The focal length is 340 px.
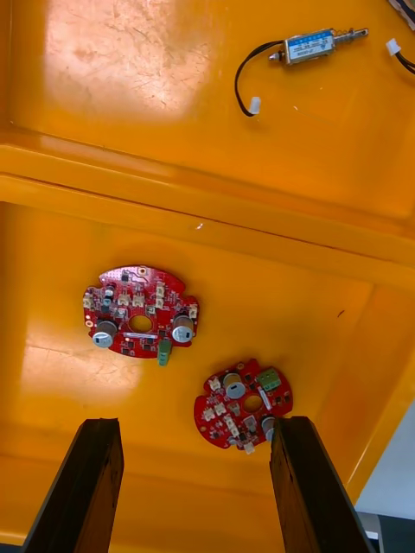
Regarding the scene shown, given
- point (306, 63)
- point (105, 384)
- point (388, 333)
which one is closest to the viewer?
point (306, 63)

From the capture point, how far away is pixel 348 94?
0.749 feet

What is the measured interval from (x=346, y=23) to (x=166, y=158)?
0.470 feet

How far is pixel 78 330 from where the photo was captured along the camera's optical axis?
286 mm

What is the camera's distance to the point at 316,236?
0.643ft

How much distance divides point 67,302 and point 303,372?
213 mm

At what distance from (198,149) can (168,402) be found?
8.72 inches

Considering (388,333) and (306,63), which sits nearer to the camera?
(306,63)

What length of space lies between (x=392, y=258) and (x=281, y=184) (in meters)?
0.09

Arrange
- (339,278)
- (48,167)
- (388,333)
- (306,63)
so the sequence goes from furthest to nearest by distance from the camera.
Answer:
1. (339,278)
2. (388,333)
3. (306,63)
4. (48,167)

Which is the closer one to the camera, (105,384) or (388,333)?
(388,333)

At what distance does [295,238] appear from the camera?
19.6 cm

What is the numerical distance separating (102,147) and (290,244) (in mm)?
147

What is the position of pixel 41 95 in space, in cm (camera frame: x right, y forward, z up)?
(-10.7, 22.8, 11.7)

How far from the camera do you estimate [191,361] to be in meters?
0.30

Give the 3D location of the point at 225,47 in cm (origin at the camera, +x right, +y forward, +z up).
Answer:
(1.7, 21.8, 14.4)

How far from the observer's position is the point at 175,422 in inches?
12.63

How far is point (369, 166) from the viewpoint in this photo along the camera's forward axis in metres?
0.24

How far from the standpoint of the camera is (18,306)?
0.28m

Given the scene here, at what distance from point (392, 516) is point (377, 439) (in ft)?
0.69

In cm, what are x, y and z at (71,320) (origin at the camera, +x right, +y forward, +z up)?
(-10.7, 28.3, -4.3)

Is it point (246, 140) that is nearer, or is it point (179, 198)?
point (179, 198)

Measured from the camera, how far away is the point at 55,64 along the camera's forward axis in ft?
0.73
